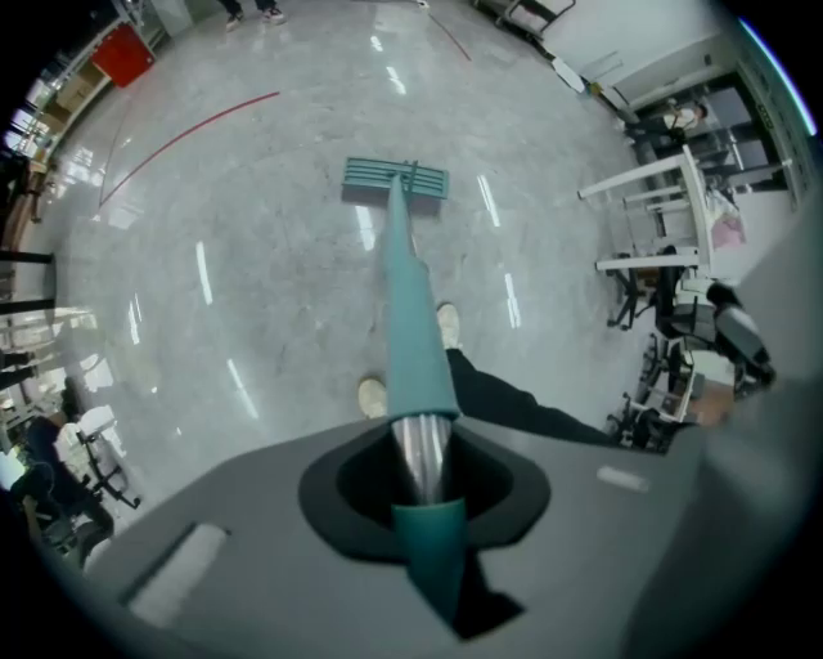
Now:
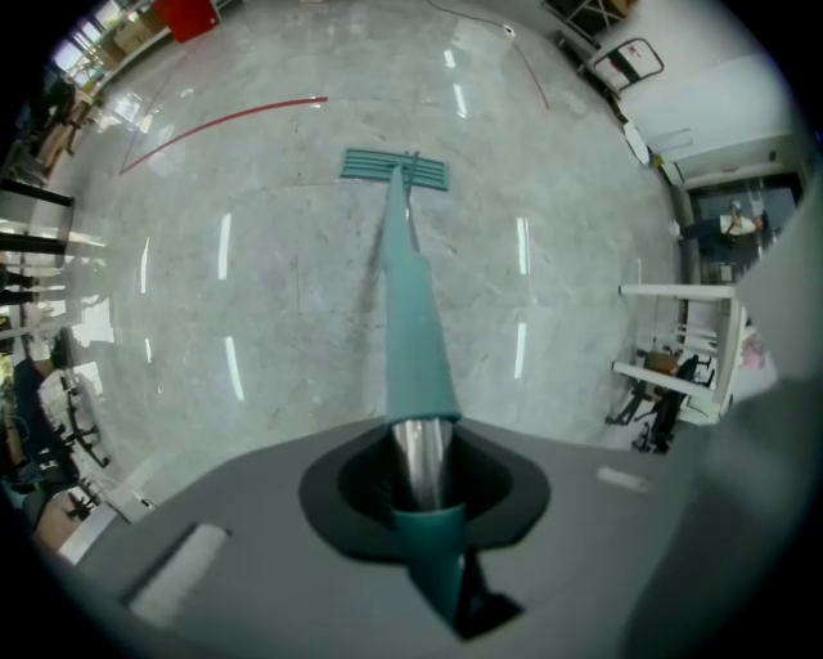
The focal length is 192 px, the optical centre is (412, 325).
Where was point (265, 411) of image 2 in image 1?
[271, 352]
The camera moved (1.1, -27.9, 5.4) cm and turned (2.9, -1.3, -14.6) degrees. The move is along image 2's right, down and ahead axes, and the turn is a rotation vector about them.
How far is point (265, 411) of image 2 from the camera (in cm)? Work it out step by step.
Match in image 1: (271, 352)
Lens distortion: too large to triangulate
Depth by eye ≈ 50.8 cm
